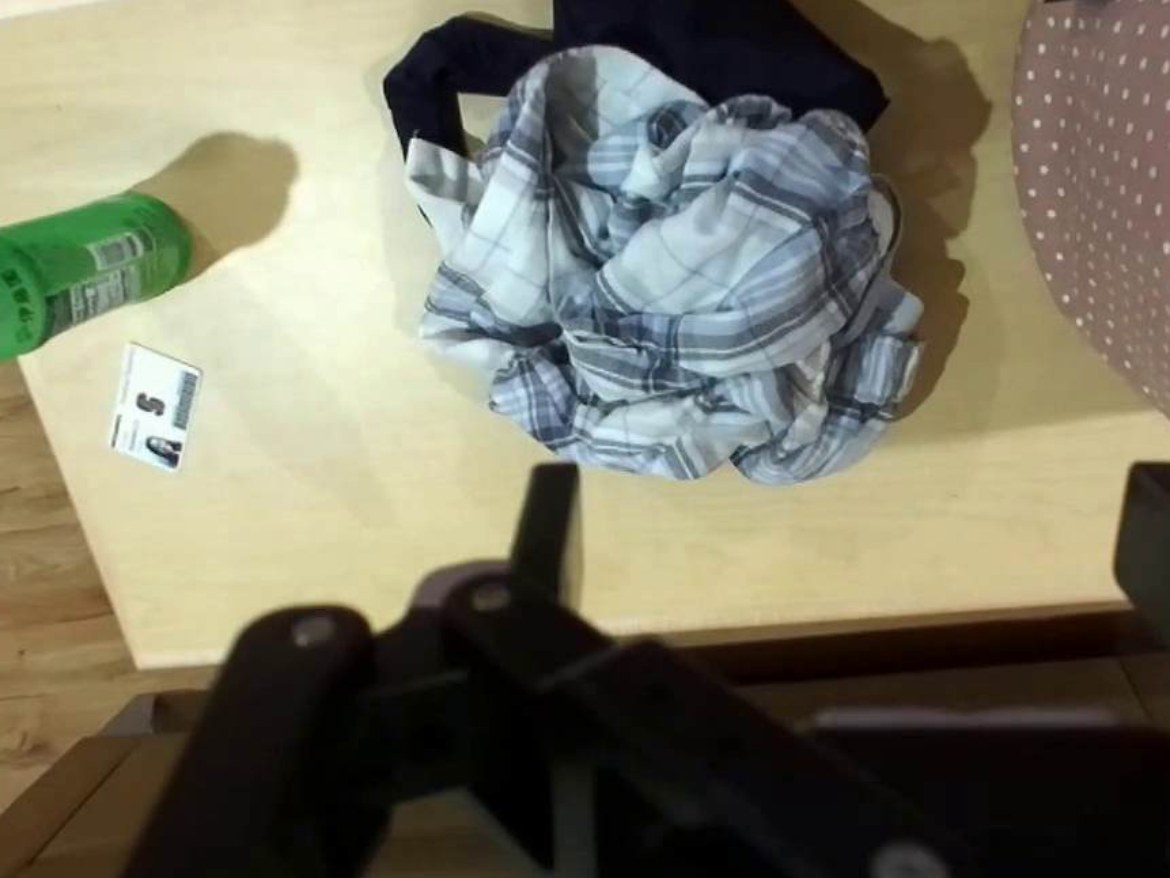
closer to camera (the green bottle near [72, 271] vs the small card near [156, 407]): the green bottle
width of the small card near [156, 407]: 5.5 centimetres
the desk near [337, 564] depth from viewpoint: 72.6 centimetres
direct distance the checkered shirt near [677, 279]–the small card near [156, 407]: 41.9 centimetres
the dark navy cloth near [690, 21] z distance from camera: 50.9 centimetres
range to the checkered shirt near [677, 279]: 49.8 centimetres
